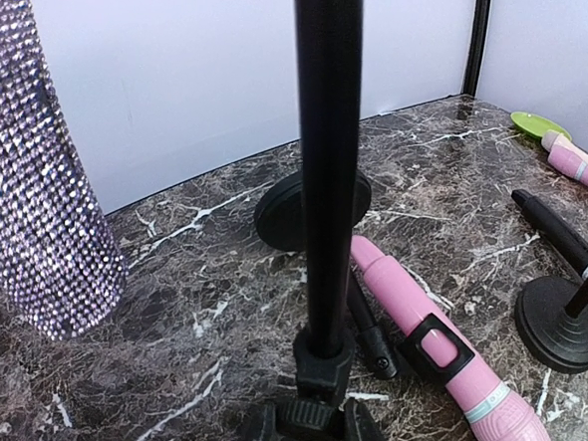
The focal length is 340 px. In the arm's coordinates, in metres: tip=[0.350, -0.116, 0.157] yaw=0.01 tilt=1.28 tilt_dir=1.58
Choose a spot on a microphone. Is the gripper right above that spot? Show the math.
Microphone: pixel (511, 434)
Spot straight below the gripper: (310, 418)
Gap right in the image ~ 0.129 m
Gap up in the image ~ 0.009 m, after correcting for the viewing angle (in raw pixels, the point is below the landing spot)
Image right, in the arm's axes = (cos(yaw), sin(yaw)) = (cos(0.01), sin(0.01)) = (1.000, 0.010)
Image up, in the arm's axes = (-sin(yaw), cos(yaw)) = (-0.010, 1.000)
Move = gap right * image right + gap up * image up = 0.129 * (1.000, 0.010) + 0.009 * (-0.010, 1.000) = (0.129, 0.010) m
Goal = tip + move = (0.350, -0.116) + (0.129, 0.010) = (0.479, -0.106) m
Length of the move = sqrt(0.129**2 + 0.010**2) = 0.129 m
Lined up (within 0.02 m)? 0.129 >= 0.02, so no
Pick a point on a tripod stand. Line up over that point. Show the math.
Tripod stand: pixel (332, 21)
Spot straight below the gripper: (310, 418)
Gap right in the image ~ 0.004 m
Gap up in the image ~ 0.016 m
Image right, in the arm's axes = (cos(yaw), sin(yaw)) = (cos(0.01), sin(0.01)) = (1.000, 0.010)
Image up, in the arm's axes = (-sin(yaw), cos(yaw)) = (-0.010, 1.000)
Move = gap right * image right + gap up * image up = 0.004 * (1.000, 0.010) + 0.016 * (-0.010, 1.000) = (0.004, 0.016) m
Goal = tip + move = (0.350, -0.116) + (0.004, 0.016) = (0.354, -0.100) m
Length of the move = sqrt(0.004**2 + 0.016**2) = 0.016 m
Lined up before moving (within 0.02 m)? 0.016 < 0.02, so yes
